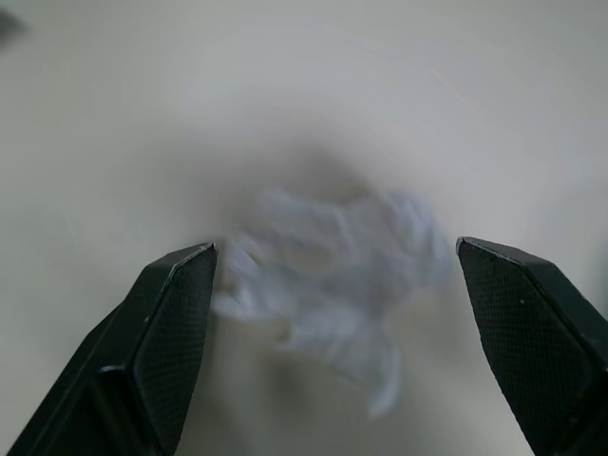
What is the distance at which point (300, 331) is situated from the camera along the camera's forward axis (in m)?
0.102

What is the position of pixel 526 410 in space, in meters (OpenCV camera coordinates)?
(0.043, 0.036, 0.071)

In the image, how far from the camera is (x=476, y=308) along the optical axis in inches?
3.57

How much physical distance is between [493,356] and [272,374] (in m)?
0.054

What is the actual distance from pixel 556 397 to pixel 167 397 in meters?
0.067

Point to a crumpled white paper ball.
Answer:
(333, 275)

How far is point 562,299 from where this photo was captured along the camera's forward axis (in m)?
0.065

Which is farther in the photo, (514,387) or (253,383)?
(253,383)

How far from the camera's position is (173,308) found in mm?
70

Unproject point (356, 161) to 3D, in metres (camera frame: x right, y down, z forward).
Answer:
(0.019, -0.022, 0.129)

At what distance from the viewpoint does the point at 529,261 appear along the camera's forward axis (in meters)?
0.075

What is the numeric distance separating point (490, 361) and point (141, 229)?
9.7cm

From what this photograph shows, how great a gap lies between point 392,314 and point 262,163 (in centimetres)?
6.2

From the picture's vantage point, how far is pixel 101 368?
0.185 feet

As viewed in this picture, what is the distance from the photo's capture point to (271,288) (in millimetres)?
104

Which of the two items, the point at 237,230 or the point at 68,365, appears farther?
the point at 237,230

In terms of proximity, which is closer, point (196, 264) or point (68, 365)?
point (68, 365)

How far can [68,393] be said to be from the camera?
0.054 meters
